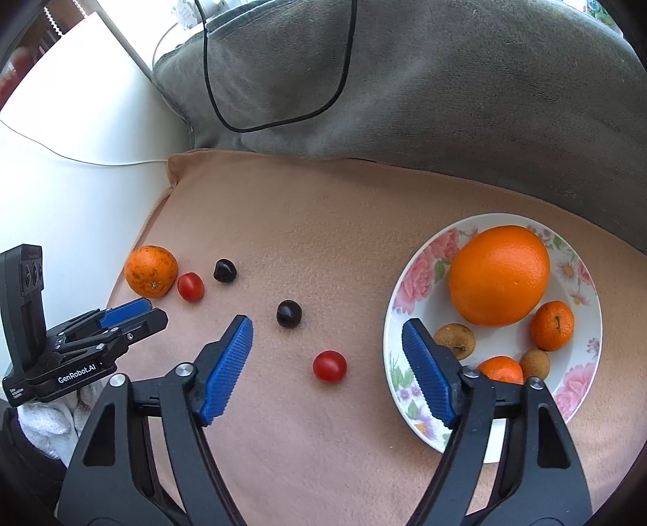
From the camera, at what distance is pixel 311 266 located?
22.6cm

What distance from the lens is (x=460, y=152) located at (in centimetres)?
16.4

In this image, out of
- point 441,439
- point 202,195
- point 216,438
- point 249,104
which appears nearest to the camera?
point 441,439

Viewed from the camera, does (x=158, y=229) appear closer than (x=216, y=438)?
No

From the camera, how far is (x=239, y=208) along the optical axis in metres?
0.29

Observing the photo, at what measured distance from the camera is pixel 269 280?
235mm

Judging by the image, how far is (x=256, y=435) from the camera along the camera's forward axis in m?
0.17

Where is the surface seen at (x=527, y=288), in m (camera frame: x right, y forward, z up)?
(0.115, 0.105, -0.019)

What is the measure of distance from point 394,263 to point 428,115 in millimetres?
120

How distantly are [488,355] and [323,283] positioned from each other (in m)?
0.15

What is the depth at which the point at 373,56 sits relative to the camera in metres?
0.14

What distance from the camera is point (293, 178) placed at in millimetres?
282

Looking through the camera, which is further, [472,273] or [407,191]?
[407,191]

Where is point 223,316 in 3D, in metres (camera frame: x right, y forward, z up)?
(-0.103, 0.236, -0.062)

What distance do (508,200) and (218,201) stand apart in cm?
34.1

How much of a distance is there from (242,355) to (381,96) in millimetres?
188

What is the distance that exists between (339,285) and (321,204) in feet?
0.29

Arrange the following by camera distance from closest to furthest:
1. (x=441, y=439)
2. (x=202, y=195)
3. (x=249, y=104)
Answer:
(x=441, y=439) → (x=249, y=104) → (x=202, y=195)

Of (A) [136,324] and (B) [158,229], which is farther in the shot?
(B) [158,229]

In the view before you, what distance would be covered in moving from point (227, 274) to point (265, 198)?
102mm

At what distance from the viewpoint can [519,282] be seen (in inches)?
4.22

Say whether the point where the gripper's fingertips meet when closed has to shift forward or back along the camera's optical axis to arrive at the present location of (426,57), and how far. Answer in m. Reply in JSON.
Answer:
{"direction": "back", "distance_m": 0.020}

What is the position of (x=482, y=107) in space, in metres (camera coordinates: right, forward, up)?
(0.101, 0.114, 0.094)

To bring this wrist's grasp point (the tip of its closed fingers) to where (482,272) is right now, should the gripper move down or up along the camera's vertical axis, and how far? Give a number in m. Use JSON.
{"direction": "up", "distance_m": 0.027}

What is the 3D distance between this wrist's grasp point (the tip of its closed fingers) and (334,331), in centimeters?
7.0

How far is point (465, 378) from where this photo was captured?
0.209ft

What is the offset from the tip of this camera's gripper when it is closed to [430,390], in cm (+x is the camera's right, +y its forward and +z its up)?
(3.6, -5.7, -1.0)
